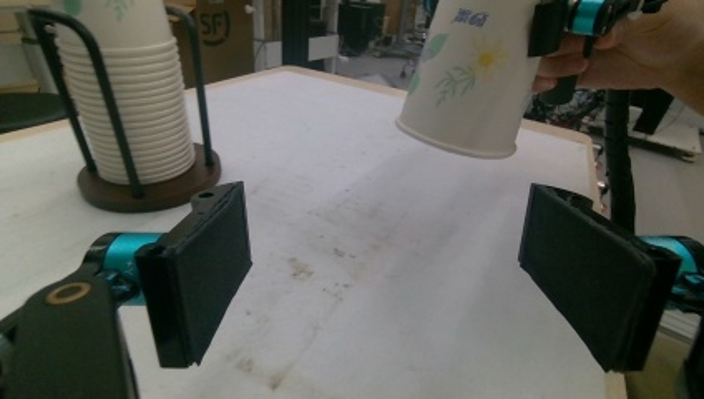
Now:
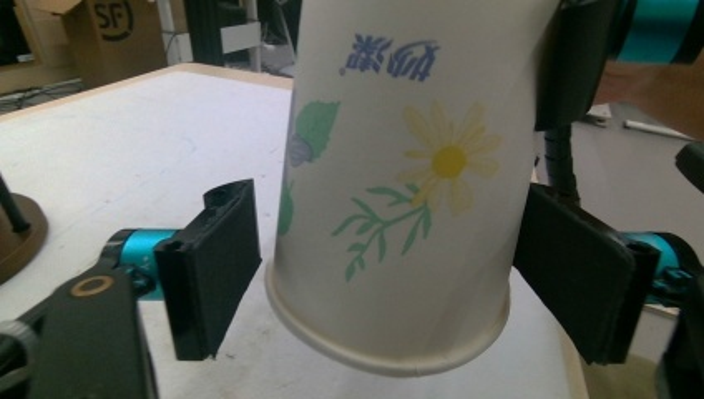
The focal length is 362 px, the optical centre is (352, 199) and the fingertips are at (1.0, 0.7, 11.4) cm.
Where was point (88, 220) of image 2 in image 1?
[244, 167]
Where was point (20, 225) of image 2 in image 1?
[210, 161]
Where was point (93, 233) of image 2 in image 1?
[249, 175]
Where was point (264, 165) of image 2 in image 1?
[363, 144]
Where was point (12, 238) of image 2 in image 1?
[203, 170]
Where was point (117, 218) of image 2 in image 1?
[263, 168]
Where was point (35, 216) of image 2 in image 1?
[216, 158]
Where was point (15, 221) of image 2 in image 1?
[208, 158]
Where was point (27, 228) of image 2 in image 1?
[213, 165]
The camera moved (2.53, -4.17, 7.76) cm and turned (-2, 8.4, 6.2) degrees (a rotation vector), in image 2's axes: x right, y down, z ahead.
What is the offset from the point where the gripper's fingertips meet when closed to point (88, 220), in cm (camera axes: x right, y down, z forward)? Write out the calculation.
Match in image 1: (244, 167)
Lens distortion: small
Without the rotation = (244, 167) rotated by (2, -8.4, -6.2) degrees = (179, 168)
Disparity in x = 179 − 88 = 91 px
Pixels from centre = 179 − 352 = -173 px
Depth = (focal length × move right − pixels from centre × move ahead) / disparity = (362 × 2.53 − (-173) × 7.76) / 91 = (915.86 − (-1342.48)) / 91 = 2258.34 / 91 = 24.8 cm
Right of the camera ≈ -18.3 cm
Down from the camera ≈ 1.4 cm
Offset = (right, down, depth) − fingertips = (-18.3, 1.4, 24.8) − (1.0, 0.7, 11.4) = (-19.3, 0.7, 13.4) cm
Between the fingers? no
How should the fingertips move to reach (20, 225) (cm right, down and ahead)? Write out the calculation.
Match in image 1: (210, 161)
Lens distortion: small
Without the rotation = (210, 161) rotated by (2, -8.4, -6.2) degrees = (140, 165)
Disparity in x = 140 − 20 = 120 px
Pixels from centre = 140 − 352 = -212 px
Depth = (focal length × move right − pixels from centre × move ahead) / disparity = (362 × 2.53 − (-212) × 7.76) / 120 = (915.86 − (-1645.12)) / 120 = 2560.98 / 120 = 21.3 cm
Right of the camera ≈ -19.7 cm
Down from the camera ≈ 1.5 cm
Offset = (right, down, depth) − fingertips = (-19.7, 1.5, 21.3) − (1.0, 0.7, 11.4) = (-20.7, 0.8, 9.9) cm
Between the fingers? no
